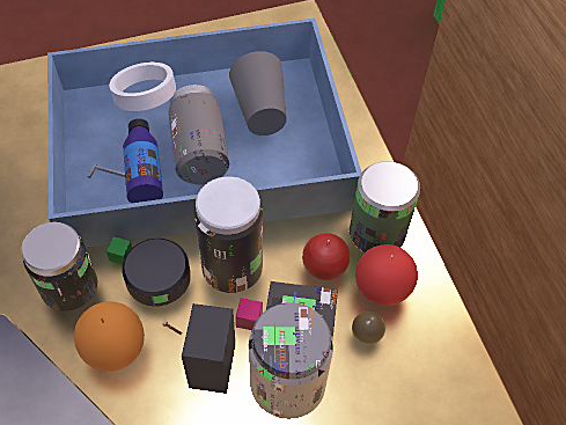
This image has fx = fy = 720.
Between the bottle at (141, 163) and the spot at pixel (296, 405), the greater distance from the camera belongs to the bottle at (141, 163).
The distance from the camera to the jar at (197, 134) is 0.956 m.
Of the spot at pixel (298, 359) and the spot at pixel (154, 7), the one sitting further away is the spot at pixel (154, 7).
Looking at the spot at pixel (399, 28) and the spot at pixel (206, 335), what sits nearer the lens is the spot at pixel (206, 335).
